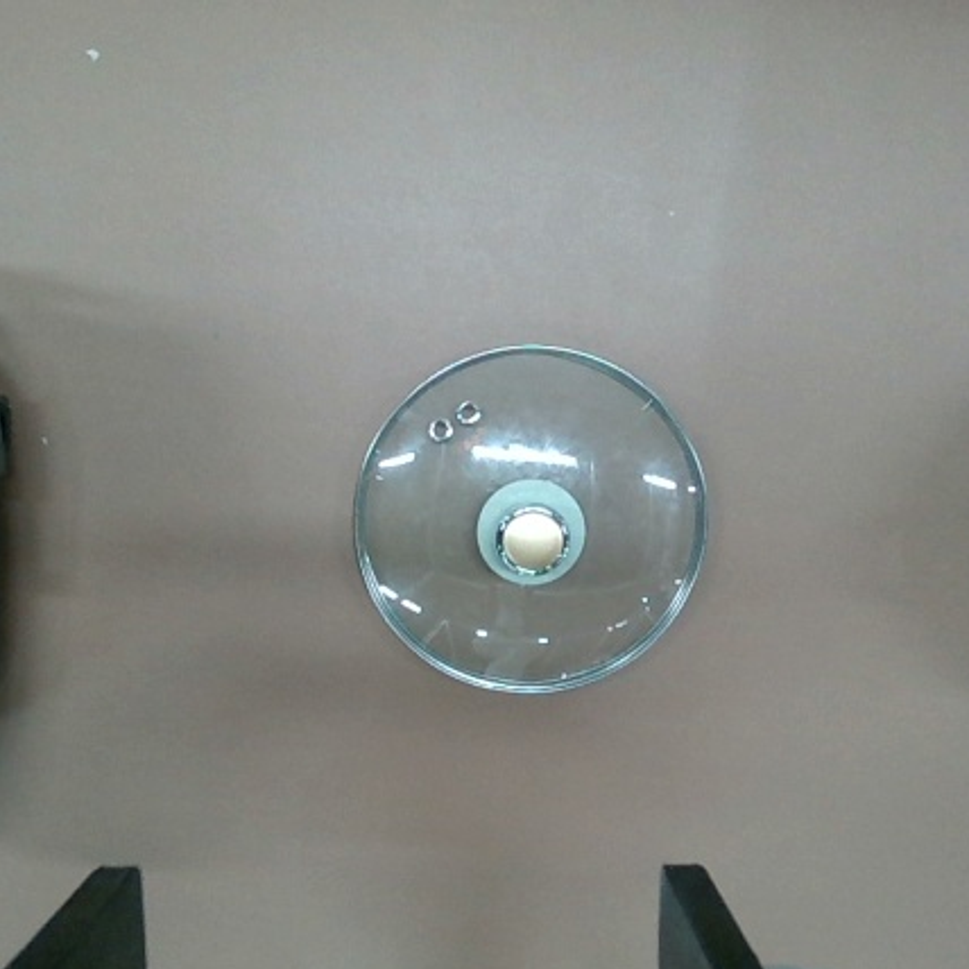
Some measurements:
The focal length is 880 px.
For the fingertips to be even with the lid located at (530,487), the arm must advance 41.6 cm.
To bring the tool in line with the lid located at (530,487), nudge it right.
